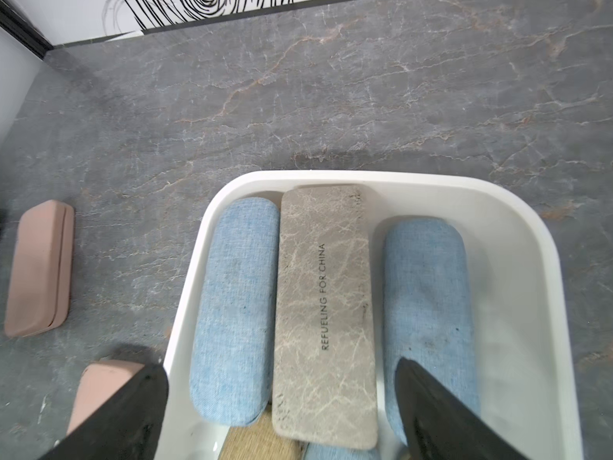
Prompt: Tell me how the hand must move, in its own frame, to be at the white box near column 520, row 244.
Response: 150 millimetres right, 5 millimetres up and 81 millimetres forward to reach the white box near column 520, row 244.

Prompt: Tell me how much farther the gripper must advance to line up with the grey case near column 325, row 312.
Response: Estimated 73 millimetres.

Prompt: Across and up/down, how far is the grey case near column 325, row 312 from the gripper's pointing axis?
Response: The sideways and vertical offset from the gripper's axis to the grey case near column 325, row 312 is 29 millimetres right and 41 millimetres down.

